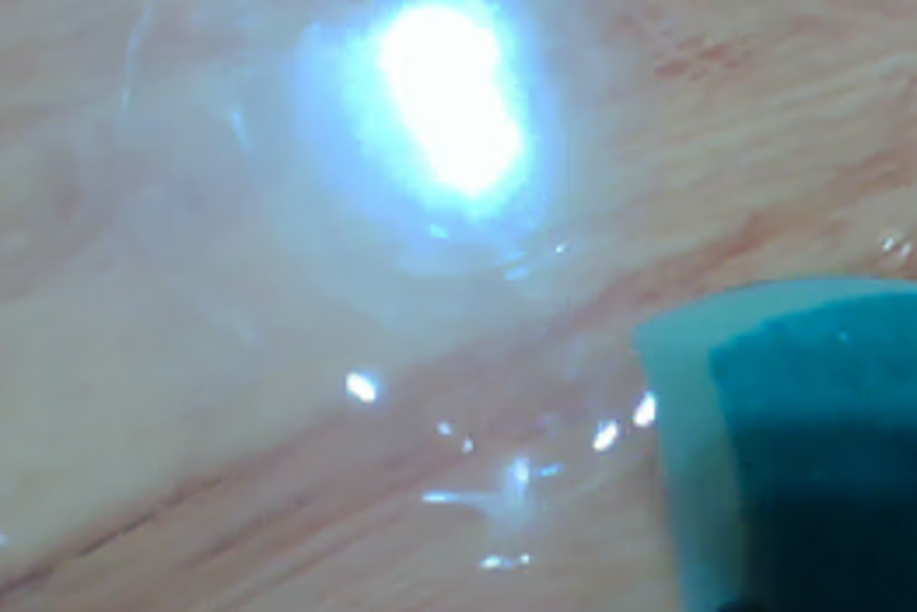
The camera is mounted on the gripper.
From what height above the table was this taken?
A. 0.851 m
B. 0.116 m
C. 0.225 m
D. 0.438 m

C.

